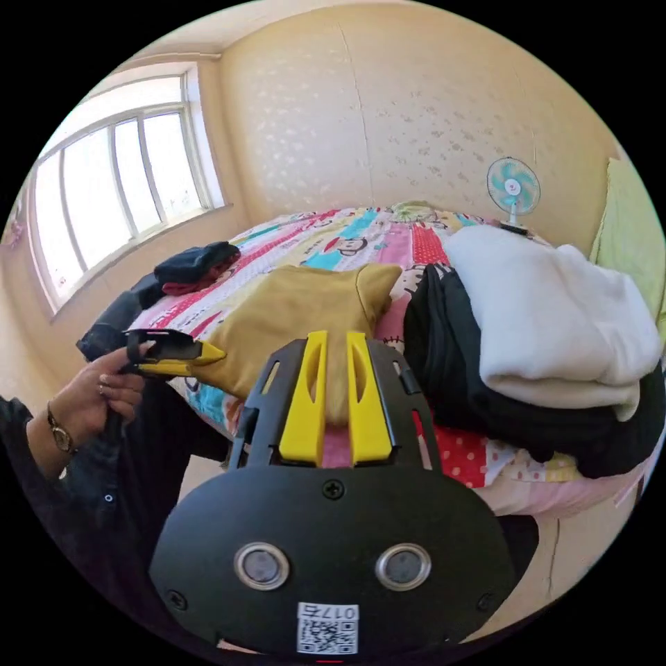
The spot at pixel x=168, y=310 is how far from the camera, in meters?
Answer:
0.522 meters.
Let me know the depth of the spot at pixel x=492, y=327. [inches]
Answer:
4.3 inches.
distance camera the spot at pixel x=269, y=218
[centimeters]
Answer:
184.0 centimeters.
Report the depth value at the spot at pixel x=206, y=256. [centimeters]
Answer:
63.8 centimeters.
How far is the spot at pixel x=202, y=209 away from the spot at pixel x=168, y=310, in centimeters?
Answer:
186.8 centimeters.
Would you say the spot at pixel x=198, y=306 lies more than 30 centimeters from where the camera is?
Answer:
Yes.
